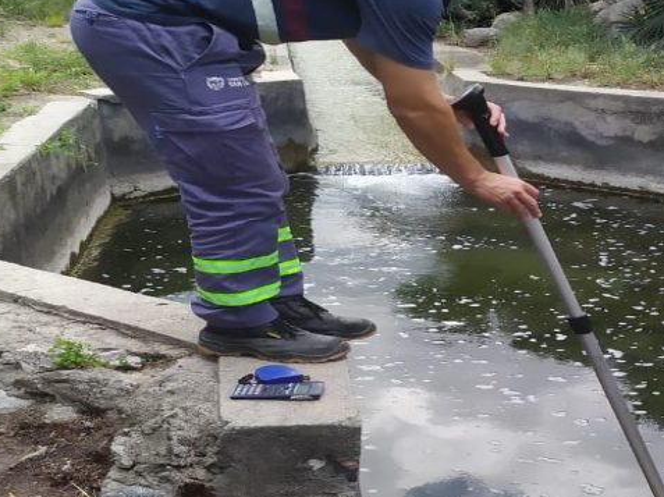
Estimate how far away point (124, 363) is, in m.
2.92
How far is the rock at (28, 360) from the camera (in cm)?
297.5
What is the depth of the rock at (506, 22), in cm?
1150.8
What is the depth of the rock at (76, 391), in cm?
287.3
